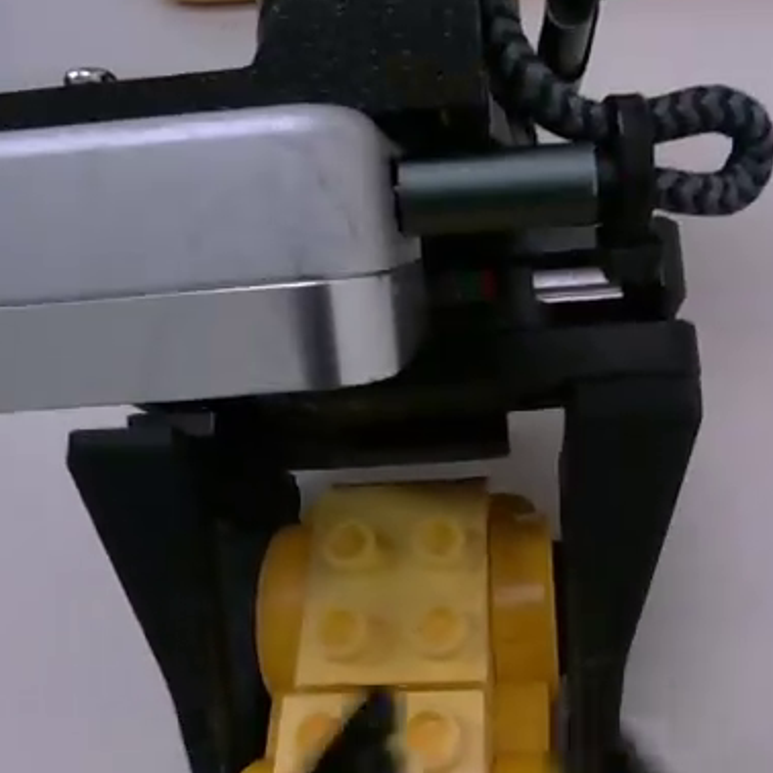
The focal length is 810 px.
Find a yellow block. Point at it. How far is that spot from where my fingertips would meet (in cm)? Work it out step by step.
Where the fingertips would meet: at (480, 726), depth ~ 9.5 cm
Yellow block: at (397, 565), depth ~ 13.5 cm
Forward = object depth - fingertip depth = 13.5 - 9.5 = 4.0 cm
Right of the fingertips ~ -1.4 cm
Down from the fingertips ~ -1.3 cm
Distance = sqrt(forward**2 + right**2 + down**2) = sqrt(4.0**2 + (-1.4)**2 + (-1.3)**2) = 4.4 cm
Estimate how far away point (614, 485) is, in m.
0.12
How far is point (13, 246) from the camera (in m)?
0.07
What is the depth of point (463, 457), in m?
0.17
